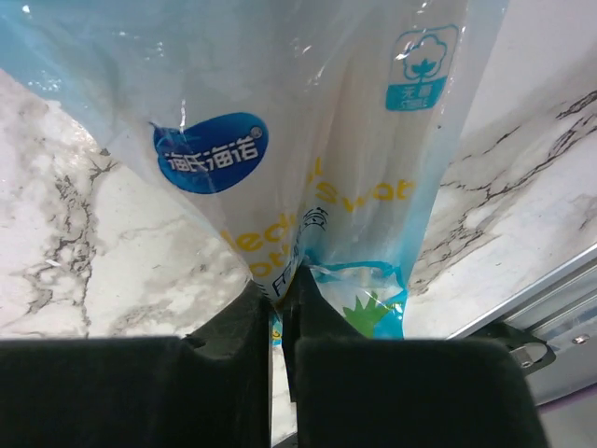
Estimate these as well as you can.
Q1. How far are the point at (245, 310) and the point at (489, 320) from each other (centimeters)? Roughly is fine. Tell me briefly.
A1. About 18 cm, straight-line.

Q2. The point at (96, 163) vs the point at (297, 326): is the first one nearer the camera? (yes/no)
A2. no

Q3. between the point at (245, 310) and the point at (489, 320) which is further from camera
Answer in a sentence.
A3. The point at (489, 320) lies farther out.

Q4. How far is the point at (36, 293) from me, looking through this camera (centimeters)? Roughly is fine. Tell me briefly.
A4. Depth: 15 cm.

